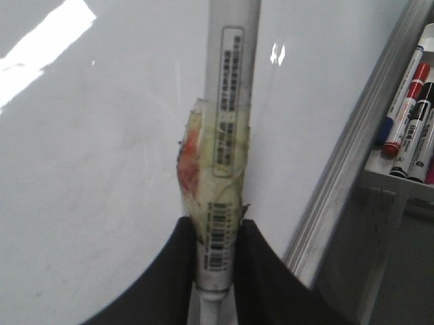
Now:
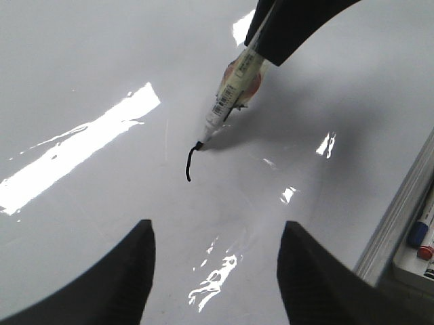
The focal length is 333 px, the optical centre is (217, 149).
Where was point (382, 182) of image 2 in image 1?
[351, 66]
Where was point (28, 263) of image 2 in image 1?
out of view
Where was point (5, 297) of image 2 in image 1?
out of view
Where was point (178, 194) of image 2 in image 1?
[49, 109]
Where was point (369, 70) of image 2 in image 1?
out of view
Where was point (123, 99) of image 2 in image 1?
out of view
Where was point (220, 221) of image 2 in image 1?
[125, 143]
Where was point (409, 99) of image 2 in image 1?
out of view
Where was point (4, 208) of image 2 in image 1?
out of view
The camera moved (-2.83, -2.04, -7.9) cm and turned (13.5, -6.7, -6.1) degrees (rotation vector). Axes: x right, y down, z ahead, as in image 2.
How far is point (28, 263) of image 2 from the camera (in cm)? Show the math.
Same point in image 1: out of view, so can't triangulate
Depth ≈ 19.4 cm
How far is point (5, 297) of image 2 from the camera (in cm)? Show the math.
Same point in image 1: out of view, so can't triangulate
Depth ≈ 18.5 cm
